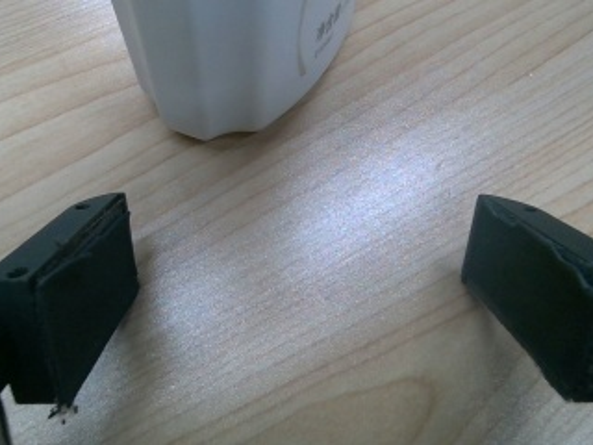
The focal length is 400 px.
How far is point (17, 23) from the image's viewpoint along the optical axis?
13.1 centimetres

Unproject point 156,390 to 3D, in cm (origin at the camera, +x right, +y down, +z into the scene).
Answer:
(-3.2, 3.8, 8.8)

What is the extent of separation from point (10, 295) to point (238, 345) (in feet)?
0.163

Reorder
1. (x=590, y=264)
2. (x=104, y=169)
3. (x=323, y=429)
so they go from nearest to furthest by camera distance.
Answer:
1. (x=590, y=264)
2. (x=323, y=429)
3. (x=104, y=169)

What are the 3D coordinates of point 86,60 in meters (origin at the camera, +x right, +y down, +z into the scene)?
(-0.068, -0.053, 0.126)

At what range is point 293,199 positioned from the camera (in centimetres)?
11.1

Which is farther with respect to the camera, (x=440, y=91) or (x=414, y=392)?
(x=440, y=91)

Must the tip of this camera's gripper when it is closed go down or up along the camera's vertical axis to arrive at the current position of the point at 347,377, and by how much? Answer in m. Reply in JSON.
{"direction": "down", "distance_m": 0.033}

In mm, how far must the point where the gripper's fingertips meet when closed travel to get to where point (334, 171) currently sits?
18

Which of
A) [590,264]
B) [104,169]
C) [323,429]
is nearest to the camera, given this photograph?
[590,264]

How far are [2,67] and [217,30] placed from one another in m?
0.088

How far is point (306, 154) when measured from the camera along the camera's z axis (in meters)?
0.117

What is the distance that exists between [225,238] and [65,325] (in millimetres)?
46

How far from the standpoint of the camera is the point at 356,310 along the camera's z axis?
9.9 centimetres

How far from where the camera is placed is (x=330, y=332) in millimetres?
97

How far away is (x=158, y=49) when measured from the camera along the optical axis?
0.088 metres

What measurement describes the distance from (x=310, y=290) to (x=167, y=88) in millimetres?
61

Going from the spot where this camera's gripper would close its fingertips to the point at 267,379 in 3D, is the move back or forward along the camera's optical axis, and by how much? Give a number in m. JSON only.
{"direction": "back", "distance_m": 0.020}

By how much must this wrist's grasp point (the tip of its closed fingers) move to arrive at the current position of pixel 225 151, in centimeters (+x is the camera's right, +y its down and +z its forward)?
(-2.4, -2.3, 0.4)

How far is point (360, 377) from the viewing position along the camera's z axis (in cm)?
9.3

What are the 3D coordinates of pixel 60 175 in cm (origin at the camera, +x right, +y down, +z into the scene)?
(-6.6, -1.3, 10.8)

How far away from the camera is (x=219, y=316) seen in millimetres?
96

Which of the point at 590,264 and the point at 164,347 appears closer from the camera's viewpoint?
the point at 590,264

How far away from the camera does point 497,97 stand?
131 mm

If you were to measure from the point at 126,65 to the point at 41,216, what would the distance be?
5.5 cm

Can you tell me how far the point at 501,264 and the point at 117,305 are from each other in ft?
0.263

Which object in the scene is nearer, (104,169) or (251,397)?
(251,397)
